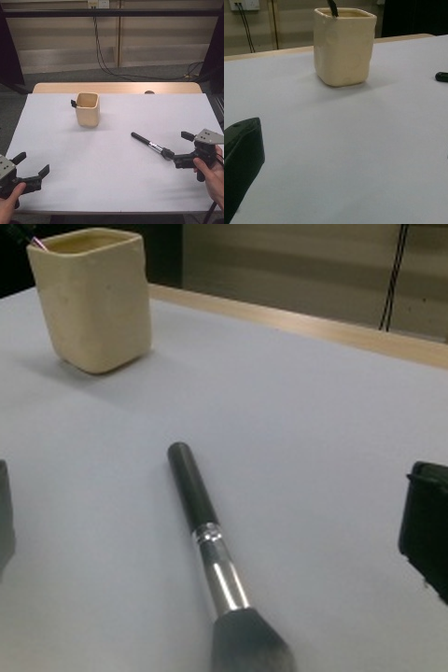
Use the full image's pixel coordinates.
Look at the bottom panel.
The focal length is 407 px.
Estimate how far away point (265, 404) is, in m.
0.325
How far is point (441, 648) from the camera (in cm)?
17.1
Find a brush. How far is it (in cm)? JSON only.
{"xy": [208, 533], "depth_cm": 20.9}
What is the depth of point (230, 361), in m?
0.385
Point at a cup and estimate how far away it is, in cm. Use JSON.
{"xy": [94, 299], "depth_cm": 33.6}
